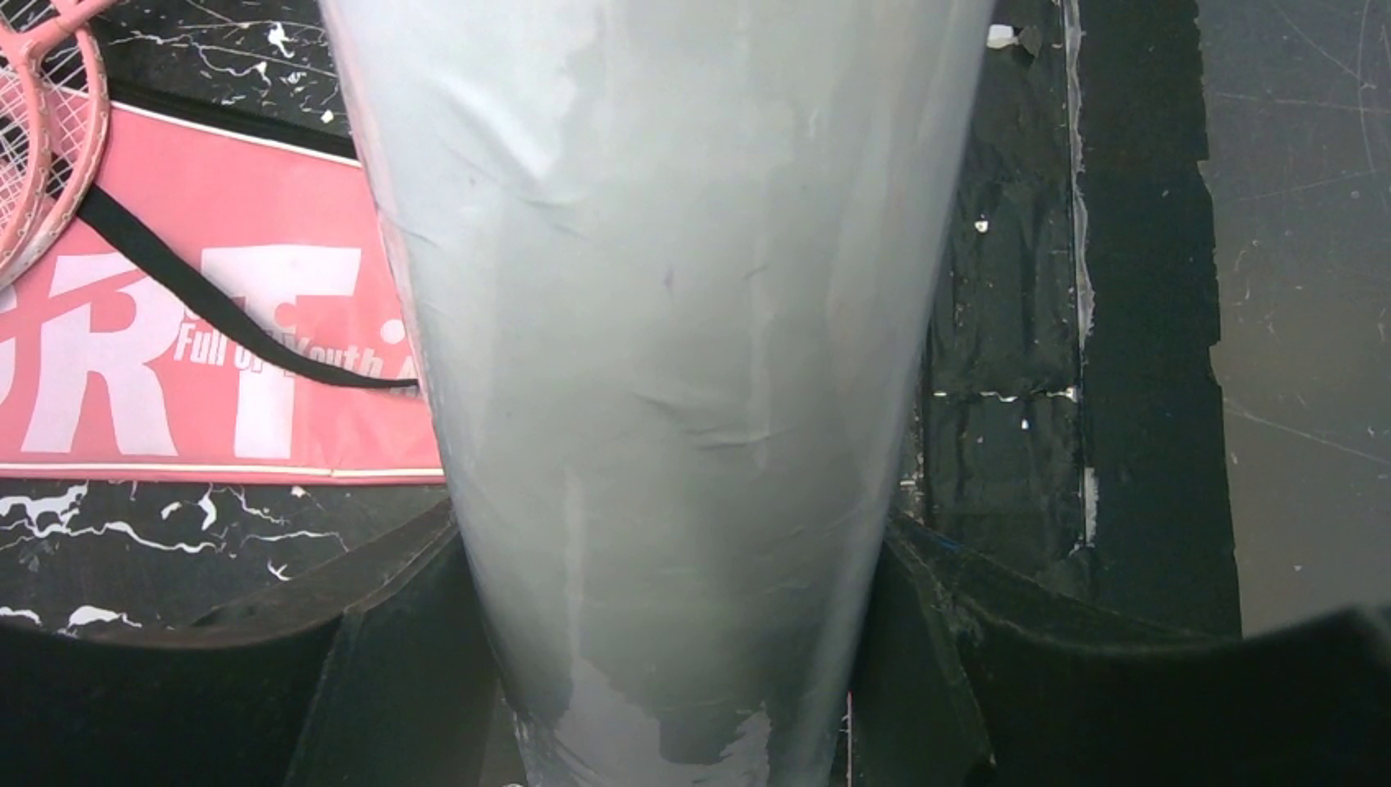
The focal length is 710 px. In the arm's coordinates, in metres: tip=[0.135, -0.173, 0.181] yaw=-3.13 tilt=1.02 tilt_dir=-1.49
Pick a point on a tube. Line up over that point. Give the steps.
Tube: pixel (663, 164)
Where the gripper would land: (671, 484)
Error right in the picture ≈ 0.012 m
Error up in the picture ≈ 0.024 m
Picture right, in the arm's axes = (cos(yaw), sin(yaw)) = (cos(-3.13), sin(-3.13)) = (-1.000, -0.012)
Picture up, in the arm's axes = (-sin(yaw), cos(yaw)) = (0.012, -1.000)
Move = error right × picture right + error up × picture up = 0.012 × (-1.000, -0.012) + 0.024 × (0.012, -1.000) = (-0.012, -0.024) m
Goal = tip + move = (0.135, -0.173) + (-0.012, -0.024) = (0.123, -0.197) m
Distance to move = √((-0.012)² + (-0.024)²) = 0.027 m
Lined up to begin with (within 0.02 m)? 0.027 ≥ 0.02, so no
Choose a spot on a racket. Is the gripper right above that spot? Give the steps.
Racket: pixel (54, 105)
Where the gripper would land: (671, 484)
Error right in the picture ≈ -0.344 m
Error up in the picture ≈ 0.197 m
Picture right, in the arm's axes = (cos(yaw), sin(yaw)) = (cos(-3.13), sin(-3.13)) = (-1.000, -0.012)
Picture up, in the arm's axes = (-sin(yaw), cos(yaw)) = (0.012, -1.000)
Move = error right × picture right + error up × picture up = -0.344 × (-1.000, -0.012) + 0.197 × (0.012, -1.000) = (0.346, -0.193) m
Goal = tip + move = (0.135, -0.173) + (0.346, -0.193) = (0.481, -0.366) m
Distance to move = √(0.346² + (-0.193)²) = 0.396 m
Lined up (within 0.02 m)? 0.396 ≥ 0.02, so no
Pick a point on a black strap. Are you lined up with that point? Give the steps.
Black strap: pixel (123, 230)
Where the gripper would land: (671, 484)
Error right in the picture ≈ -0.301 m
Error up in the picture ≈ 0.129 m
Picture right, in the arm's axes = (cos(yaw), sin(yaw)) = (cos(-3.13), sin(-3.13)) = (-1.000, -0.012)
Picture up, in the arm's axes = (-sin(yaw), cos(yaw)) = (0.012, -1.000)
Move = error right × picture right + error up × picture up = -0.301 × (-1.000, -0.012) + 0.129 × (0.012, -1.000) = (0.303, -0.125) m
Goal = tip + move = (0.135, -0.173) + (0.303, -0.125) = (0.438, -0.298) m
Distance to move = √(0.303² + (-0.125)²) = 0.328 m
Lined up (within 0.02 m)? 0.328 ≥ 0.02, so no
